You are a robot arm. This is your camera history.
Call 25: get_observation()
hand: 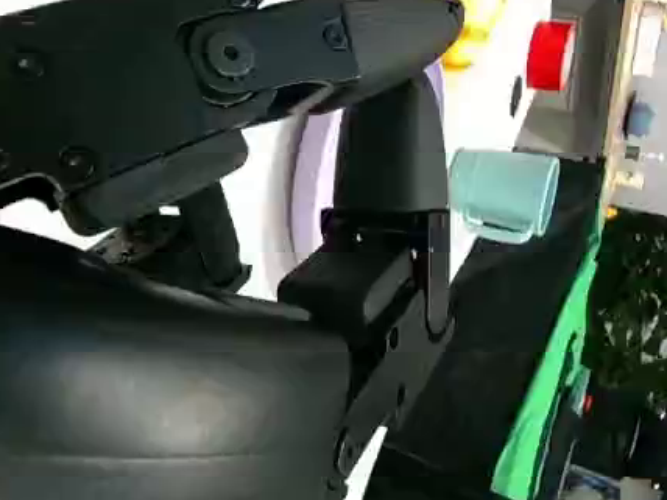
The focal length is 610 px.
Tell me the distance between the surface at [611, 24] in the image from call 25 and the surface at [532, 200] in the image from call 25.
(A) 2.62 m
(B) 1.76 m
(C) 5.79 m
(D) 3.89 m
B
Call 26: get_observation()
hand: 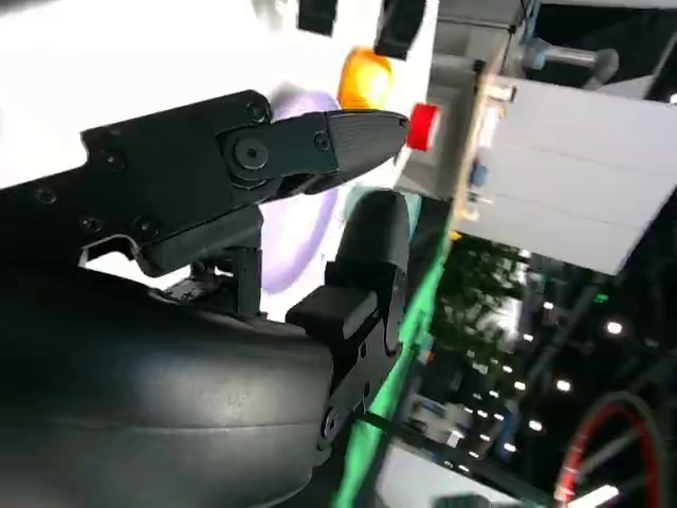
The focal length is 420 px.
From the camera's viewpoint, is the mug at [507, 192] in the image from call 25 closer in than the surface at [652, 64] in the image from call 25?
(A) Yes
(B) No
A
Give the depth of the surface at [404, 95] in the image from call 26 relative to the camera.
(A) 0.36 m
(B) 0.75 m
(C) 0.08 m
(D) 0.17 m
B
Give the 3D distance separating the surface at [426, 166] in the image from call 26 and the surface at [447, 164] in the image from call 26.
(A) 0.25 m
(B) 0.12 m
B
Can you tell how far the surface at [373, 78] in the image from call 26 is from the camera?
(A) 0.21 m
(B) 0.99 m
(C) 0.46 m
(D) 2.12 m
C
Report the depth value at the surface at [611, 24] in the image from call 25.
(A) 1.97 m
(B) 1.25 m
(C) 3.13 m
A
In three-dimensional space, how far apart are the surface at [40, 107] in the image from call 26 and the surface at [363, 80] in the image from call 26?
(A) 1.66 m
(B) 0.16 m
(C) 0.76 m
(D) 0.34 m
D
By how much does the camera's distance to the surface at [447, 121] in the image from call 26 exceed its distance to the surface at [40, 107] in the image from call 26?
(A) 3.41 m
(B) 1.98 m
B
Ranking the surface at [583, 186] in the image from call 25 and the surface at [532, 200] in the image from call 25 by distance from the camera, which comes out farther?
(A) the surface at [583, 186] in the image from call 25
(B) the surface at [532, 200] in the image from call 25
A
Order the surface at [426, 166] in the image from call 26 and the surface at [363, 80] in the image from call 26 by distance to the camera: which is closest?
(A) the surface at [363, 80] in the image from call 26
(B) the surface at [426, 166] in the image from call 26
A
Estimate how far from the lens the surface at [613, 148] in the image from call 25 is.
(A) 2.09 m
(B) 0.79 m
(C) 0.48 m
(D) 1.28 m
A
